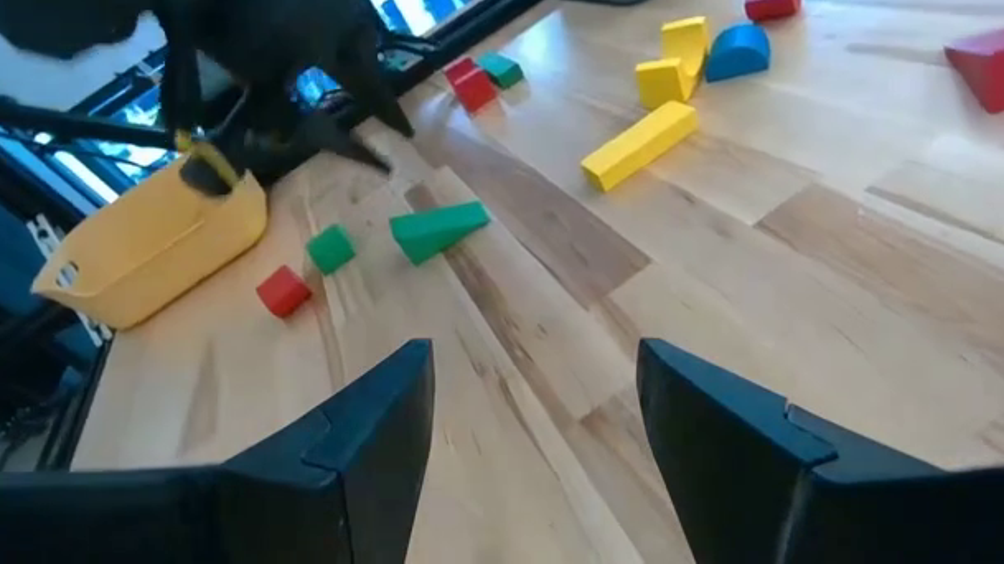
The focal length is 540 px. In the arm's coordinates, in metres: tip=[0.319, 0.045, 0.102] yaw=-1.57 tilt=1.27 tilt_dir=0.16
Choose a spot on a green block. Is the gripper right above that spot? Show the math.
Green block: pixel (427, 231)
Going straight down, the gripper lands at: (685, 562)
Gap right in the picture ≈ -0.107 m
Gap up in the picture ≈ 0.217 m
Picture right, in the arm's axes = (cos(yaw), sin(yaw)) = (cos(-1.57), sin(-1.57)) = (0.001, -1.000)
Picture up, in the arm's axes = (-sin(yaw), cos(yaw)) = (1.000, 0.001)
Move = gap right × picture right + gap up × picture up = -0.107 × (0.001, -1.000) + 0.217 × (1.000, 0.001) = (0.217, 0.107) m
Target = tip + move = (0.319, 0.045) + (0.217, 0.107) = (0.536, 0.152) m
Distance to move = √(0.217² + 0.107²) = 0.242 m
Lined up (within 0.02 m)? 0.242 ≥ 0.02, so no
